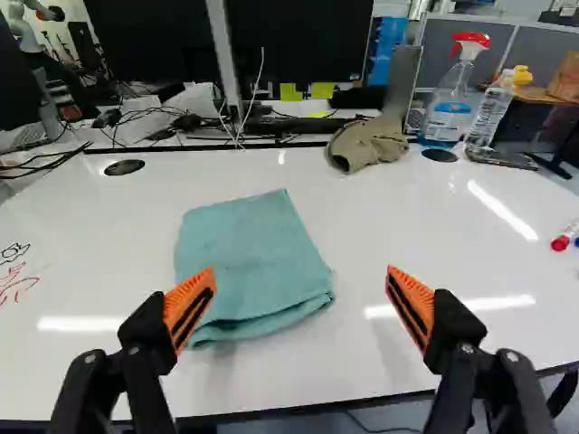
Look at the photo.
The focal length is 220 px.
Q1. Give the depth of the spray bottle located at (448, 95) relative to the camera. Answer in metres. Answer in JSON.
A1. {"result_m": 0.543}

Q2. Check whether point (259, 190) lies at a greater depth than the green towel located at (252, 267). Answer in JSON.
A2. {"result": true}

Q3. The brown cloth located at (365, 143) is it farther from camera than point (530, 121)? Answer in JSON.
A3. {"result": false}

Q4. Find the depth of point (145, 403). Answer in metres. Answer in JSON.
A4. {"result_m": 0.083}

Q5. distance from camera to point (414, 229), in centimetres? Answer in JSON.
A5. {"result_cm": 35.6}

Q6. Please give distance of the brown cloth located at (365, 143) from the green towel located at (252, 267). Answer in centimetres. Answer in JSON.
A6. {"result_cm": 45.5}

